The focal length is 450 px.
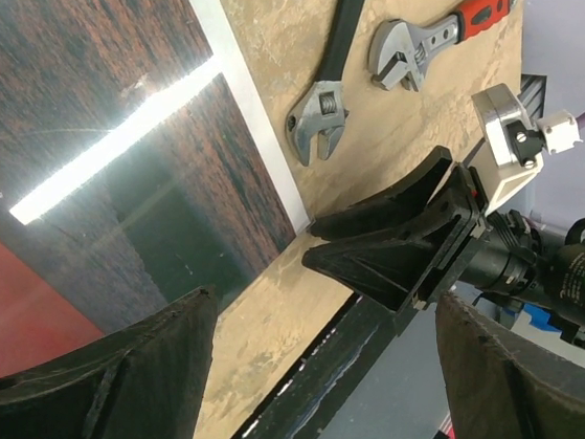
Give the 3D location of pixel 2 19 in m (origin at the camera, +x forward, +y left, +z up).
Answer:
(0.190, 0.112, 0.078)

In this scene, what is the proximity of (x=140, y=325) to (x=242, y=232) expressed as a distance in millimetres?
201

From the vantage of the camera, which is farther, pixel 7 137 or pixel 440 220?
pixel 440 220

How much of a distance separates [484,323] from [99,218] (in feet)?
0.658

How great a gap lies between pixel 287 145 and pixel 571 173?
0.587 m

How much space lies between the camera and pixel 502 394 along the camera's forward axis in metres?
0.081

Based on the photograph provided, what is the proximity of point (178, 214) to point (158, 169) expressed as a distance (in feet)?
0.100

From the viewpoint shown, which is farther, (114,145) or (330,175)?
(330,175)

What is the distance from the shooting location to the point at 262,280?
346 millimetres

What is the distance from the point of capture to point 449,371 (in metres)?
0.123

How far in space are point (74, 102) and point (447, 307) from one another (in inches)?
7.34

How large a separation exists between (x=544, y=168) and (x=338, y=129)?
1.794 feet

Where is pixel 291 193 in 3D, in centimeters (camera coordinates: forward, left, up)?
(33.4, 0.0, 1.9)

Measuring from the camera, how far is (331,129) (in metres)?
0.327

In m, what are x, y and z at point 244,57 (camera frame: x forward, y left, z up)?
(0.269, 0.027, 0.095)

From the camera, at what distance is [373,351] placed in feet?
1.686

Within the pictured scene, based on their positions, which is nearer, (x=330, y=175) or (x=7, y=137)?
(x=7, y=137)

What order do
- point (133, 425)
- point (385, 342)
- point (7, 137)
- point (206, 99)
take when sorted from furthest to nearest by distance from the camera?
1. point (385, 342)
2. point (206, 99)
3. point (7, 137)
4. point (133, 425)

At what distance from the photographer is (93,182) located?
234 millimetres

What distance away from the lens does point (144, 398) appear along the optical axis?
97mm

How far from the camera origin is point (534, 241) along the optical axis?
30.7 cm

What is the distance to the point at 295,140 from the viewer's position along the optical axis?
30.8cm

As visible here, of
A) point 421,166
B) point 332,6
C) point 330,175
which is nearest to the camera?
point 332,6
